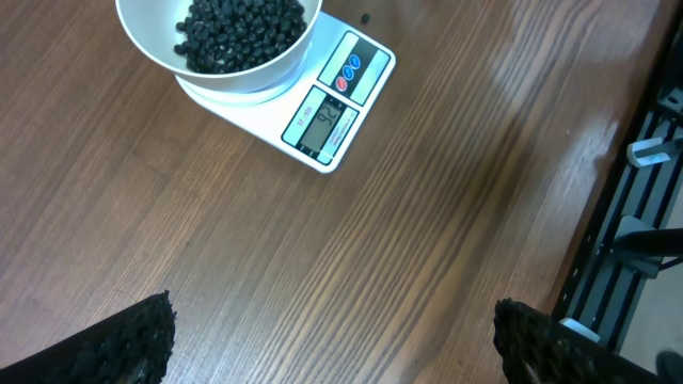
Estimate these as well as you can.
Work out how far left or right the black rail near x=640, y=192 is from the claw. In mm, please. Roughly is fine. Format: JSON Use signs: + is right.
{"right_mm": 303}

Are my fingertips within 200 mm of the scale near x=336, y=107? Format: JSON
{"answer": false}

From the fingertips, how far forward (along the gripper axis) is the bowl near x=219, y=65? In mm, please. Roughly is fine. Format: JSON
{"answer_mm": 276}

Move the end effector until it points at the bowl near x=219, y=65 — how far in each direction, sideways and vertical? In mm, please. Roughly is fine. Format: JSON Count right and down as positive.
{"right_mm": -117, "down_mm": -37}

